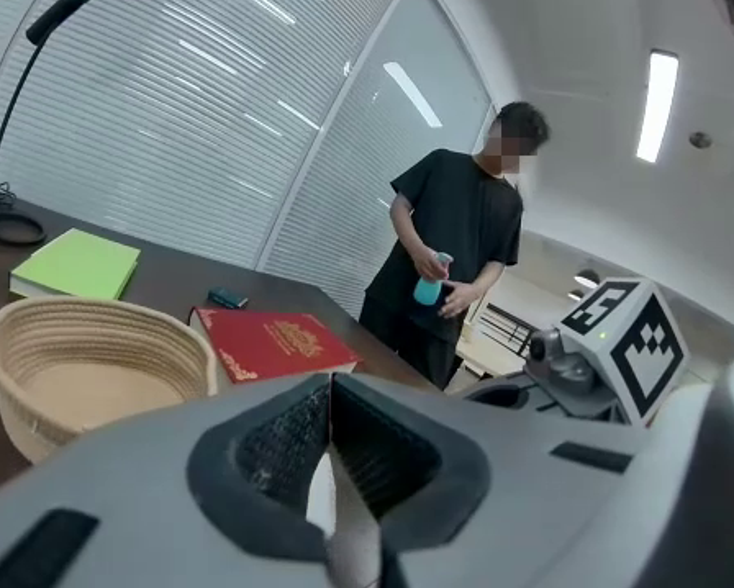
Looking through the camera, the surface at [233, 228] is about 76.0 cm away.
Going straight from the surface at [518, 187] to the surface at [354, 179] covers 251.6 cm.
The scene depth at the surface at [493, 357] is 147.9 cm.
The camera sees the surface at [518, 187] at a depth of 256.4 cm.
The surface at [354, 179] is at a depth of 102.0 cm.
